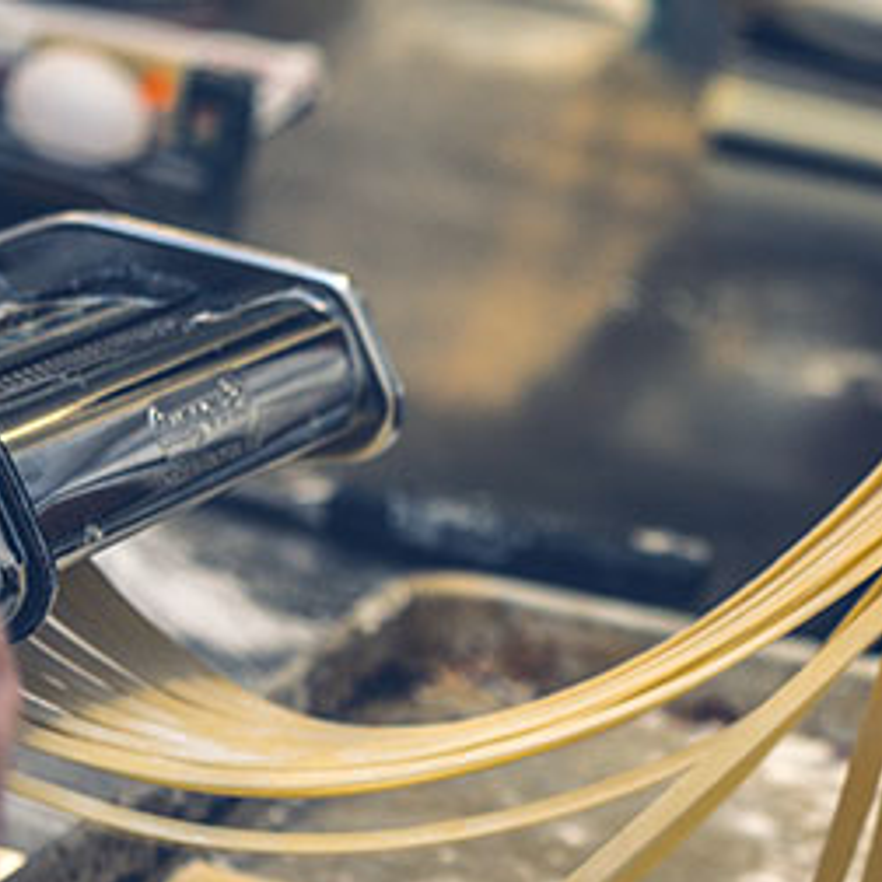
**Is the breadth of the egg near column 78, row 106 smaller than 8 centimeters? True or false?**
true

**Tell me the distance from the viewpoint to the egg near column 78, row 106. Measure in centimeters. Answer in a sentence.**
The distance between the lens and the egg near column 78, row 106 is 98.1 centimeters.

